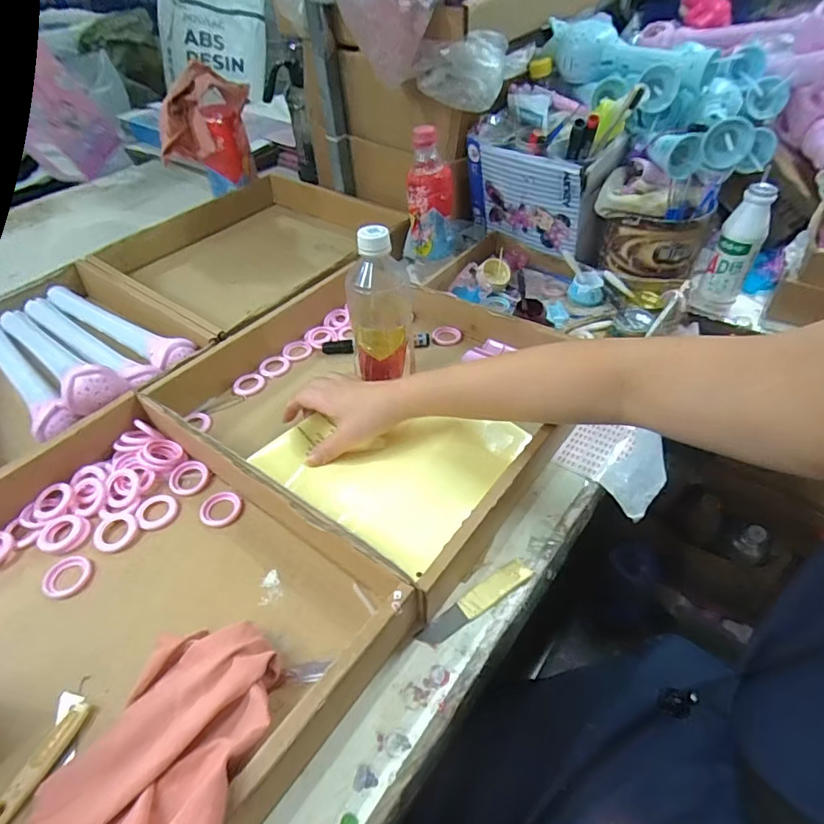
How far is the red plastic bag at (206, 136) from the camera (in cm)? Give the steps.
Edges: (214, 71), (214, 195)
True span ≈ 21.5 cm
Apparent span = 195 − 71 = 124 px
Focal length ≈ 510 px
Distance from the camera = focal length × true span / apparent span = 510 × 21.5 / 124 = 88.4 cm
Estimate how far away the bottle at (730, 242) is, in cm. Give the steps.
Edges: (768, 182), (704, 313)
True span ≈ 18.6 cm
Apparent span = √((768 − 704)² + (313 − 182)²) = 146 px
Distance from the camera = focal length × true span / apparent span = 510 × 18.6 / 146 = 65.0 cm
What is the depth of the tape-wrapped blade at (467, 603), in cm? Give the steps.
Edges: (421, 641), (526, 565)
True span ≈ 10.5 cm
Apparent span = √((526 − 421)² + (641 − 565)²) = 130 px
Distance from the camera = focal length × true span / apparent span = 510 × 10.5 / 130 = 41.2 cm
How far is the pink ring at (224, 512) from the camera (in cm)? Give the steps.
Edges: (199, 509), (243, 509)
True span ≈ 4.1 cm
Apparent span = 243 − 199 = 44 px
Distance from the camera = focal length × true span / apparent span = 510 × 4.1 / 44 = 47.5 cm
